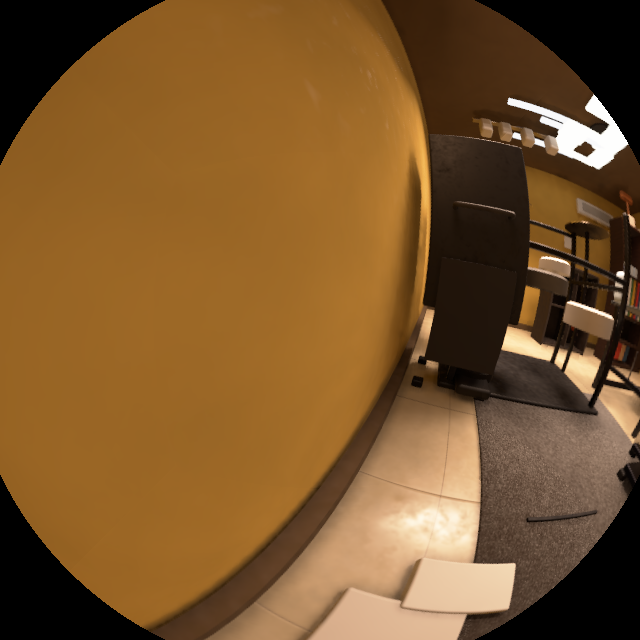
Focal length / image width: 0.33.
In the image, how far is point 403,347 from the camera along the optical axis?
1.270 m

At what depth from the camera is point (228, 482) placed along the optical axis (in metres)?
0.159

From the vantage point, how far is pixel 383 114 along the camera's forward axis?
33.2 cm

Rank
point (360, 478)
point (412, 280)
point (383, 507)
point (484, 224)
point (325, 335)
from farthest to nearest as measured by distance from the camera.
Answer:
point (412, 280) > point (484, 224) > point (360, 478) > point (383, 507) > point (325, 335)

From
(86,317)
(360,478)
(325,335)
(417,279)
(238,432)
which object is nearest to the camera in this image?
(86,317)

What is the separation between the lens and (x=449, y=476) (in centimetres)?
46.3

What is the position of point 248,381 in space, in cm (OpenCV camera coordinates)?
(-6.1, 5.2, 17.0)

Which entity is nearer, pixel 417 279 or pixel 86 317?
pixel 86 317

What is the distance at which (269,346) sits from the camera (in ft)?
0.613

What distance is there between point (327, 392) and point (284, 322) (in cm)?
17.5

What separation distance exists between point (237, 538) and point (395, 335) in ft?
2.714

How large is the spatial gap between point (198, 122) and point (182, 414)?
191mm

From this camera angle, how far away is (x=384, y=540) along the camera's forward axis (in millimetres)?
299

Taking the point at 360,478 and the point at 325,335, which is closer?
the point at 325,335

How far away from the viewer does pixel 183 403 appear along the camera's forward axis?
0.381 feet

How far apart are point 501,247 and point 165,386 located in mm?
1061

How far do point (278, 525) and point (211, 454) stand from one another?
0.319 m

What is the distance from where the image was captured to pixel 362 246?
0.335 metres

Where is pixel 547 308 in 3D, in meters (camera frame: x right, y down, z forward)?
(2.766, -0.140, 1.540)

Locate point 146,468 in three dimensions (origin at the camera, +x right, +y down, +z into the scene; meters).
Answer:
(-0.119, 0.102, 0.086)

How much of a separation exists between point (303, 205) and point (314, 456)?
396mm

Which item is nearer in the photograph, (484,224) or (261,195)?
(261,195)

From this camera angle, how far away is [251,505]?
0.642ft
